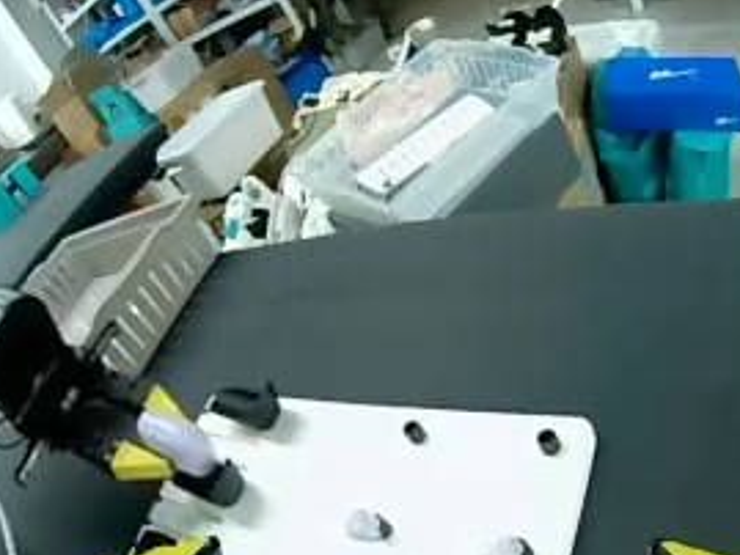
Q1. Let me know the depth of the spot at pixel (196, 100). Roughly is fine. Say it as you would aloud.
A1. Two hundred seventy-eight centimetres.

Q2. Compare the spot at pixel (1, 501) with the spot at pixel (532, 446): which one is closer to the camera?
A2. The spot at pixel (532, 446).

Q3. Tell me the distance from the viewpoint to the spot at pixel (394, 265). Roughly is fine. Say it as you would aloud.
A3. Forty-seven centimetres.

